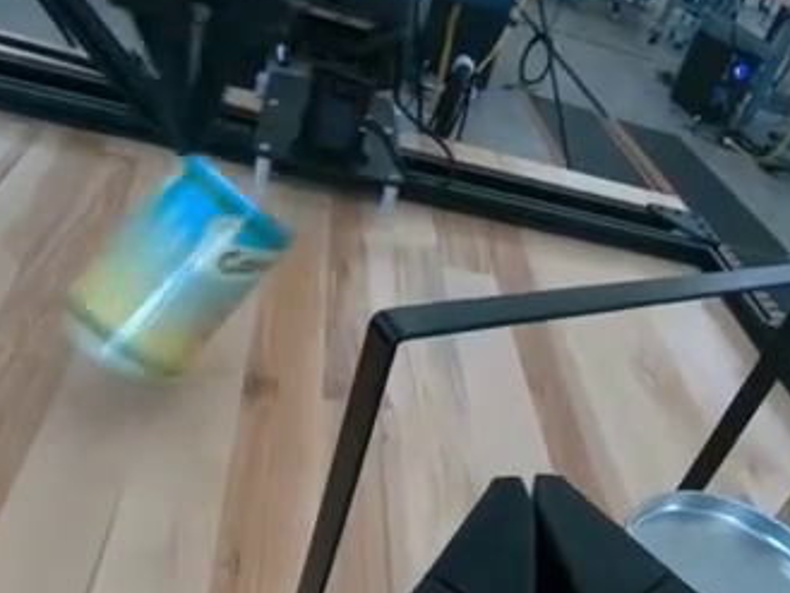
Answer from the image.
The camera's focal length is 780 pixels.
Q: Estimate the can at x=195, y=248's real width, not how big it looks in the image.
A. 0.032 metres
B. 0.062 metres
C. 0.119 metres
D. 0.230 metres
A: B
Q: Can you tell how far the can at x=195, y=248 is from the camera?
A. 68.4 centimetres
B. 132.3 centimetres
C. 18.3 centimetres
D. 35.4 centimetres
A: D
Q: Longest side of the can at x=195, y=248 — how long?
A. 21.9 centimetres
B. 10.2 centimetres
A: B
